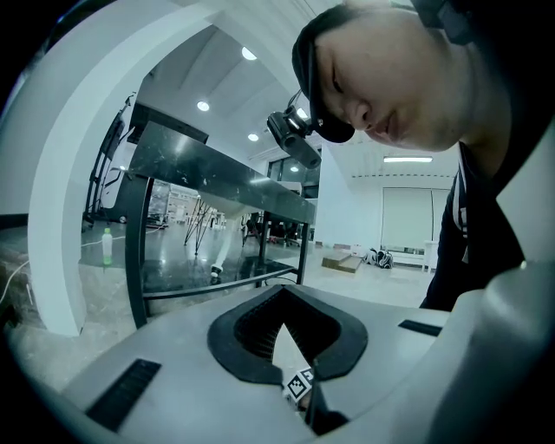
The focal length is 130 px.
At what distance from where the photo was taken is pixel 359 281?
1848mm

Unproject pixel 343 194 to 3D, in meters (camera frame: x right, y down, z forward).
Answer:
(2.324, -0.986, 4.444)

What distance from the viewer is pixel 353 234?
13.517ft

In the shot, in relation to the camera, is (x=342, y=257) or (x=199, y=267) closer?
(x=199, y=267)

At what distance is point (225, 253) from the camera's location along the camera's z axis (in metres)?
0.643

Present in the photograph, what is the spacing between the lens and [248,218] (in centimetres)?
323.5

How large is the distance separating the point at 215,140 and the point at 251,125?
201.5cm

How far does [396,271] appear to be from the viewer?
2.475 meters

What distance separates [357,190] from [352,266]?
301.9 cm

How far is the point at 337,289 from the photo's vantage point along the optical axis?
1522 mm

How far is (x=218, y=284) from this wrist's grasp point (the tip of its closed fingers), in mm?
528

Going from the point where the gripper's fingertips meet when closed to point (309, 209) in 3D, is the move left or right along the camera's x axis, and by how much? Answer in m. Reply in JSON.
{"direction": "right", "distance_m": 0.195}

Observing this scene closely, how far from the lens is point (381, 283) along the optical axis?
1761 millimetres

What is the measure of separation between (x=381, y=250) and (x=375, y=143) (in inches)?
128.24

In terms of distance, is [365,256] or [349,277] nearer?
[349,277]

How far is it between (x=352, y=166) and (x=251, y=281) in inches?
172.52

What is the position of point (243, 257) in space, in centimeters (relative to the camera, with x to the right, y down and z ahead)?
(-30.3, 29.3, 103.6)

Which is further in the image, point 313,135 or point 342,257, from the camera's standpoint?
point 313,135

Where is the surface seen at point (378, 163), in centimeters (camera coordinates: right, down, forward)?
(292.0, -173.2, 315.7)

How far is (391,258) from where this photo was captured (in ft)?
9.137

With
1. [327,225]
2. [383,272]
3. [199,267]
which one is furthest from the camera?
[327,225]

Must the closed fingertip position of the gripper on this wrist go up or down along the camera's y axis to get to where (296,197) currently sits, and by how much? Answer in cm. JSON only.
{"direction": "up", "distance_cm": 19.8}

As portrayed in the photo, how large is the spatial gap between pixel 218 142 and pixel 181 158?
23.944 ft

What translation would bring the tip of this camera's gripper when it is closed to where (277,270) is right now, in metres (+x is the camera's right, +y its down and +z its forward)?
(-0.027, 0.270, 0.714)

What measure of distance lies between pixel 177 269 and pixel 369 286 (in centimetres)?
229.2

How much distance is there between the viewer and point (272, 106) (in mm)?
4095

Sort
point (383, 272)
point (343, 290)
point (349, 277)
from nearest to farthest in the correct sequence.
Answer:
point (343, 290) < point (349, 277) < point (383, 272)
